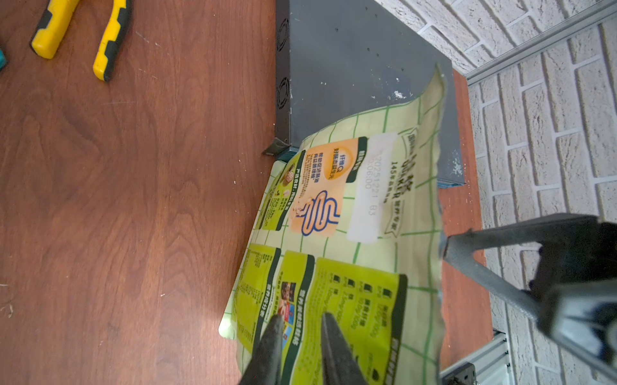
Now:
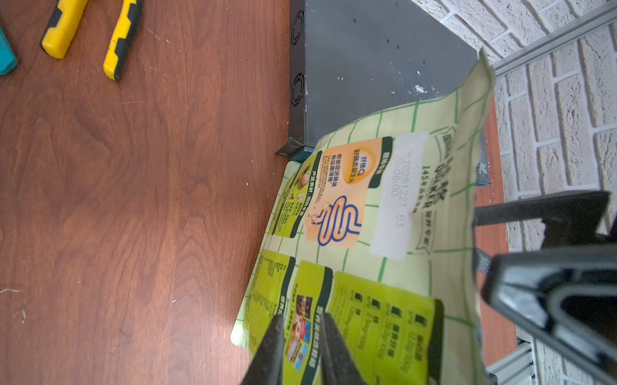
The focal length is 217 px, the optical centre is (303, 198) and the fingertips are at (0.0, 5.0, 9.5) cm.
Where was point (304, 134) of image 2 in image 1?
[289, 135]
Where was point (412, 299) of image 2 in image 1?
[381, 276]
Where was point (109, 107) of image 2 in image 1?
[98, 106]
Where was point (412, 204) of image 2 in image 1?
[383, 195]
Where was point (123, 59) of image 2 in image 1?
[113, 60]
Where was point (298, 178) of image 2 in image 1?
[283, 175]
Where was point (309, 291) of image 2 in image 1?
[293, 278]
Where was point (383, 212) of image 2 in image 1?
[358, 203]
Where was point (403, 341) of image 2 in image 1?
[373, 312]
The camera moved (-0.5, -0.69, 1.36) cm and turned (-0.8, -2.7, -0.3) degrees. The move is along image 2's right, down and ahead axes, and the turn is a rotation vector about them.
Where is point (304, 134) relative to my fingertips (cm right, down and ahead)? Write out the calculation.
In image 1: (289, 135)
Lens distortion: small
Without the rotation = (289, 135) rotated by (0.8, 2.7, 0.3) degrees = (300, 132)
Shift in x = 300 - 304 = -4 px, too small to triangulate
Depth ~ 24.4 cm
Right of the camera ~ 0.0 cm
Down from the camera ~ -6.8 cm
From the fingertips = (right, down, depth) - fingertips = (0.0, -6.8, 24.4) - (0.0, 5.0, 9.5) = (0.0, -11.8, 14.9) cm
Would the fingertips close on that exact spot? no
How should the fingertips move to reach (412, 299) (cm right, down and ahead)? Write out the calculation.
In image 1: (381, 276)
Lens distortion: small
Without the rotation = (381, 276) rotated by (0.8, 2.7, 0.3) degrees = (392, 274)
Shift in y = 274 - 299 = -25 px
Pixels from centre = 274 - 198 = 76 px
Depth = (focal length * move down - pixels from centre * move ahead) / shift = (217 * (-0.69) - 76 * 1.36) / (-25) = (-149.73 - 103.36) / (-25) = -253.09 / (-25) = 10.1 cm
Right of the camera ~ 5.1 cm
Down from the camera ~ 4.4 cm
From the fingertips = (right, down, depth) - fingertips = (5.1, 4.4, 10.1) - (0.0, 5.0, 9.5) = (5.1, -0.6, 0.6) cm
Would the fingertips close on that exact spot? no
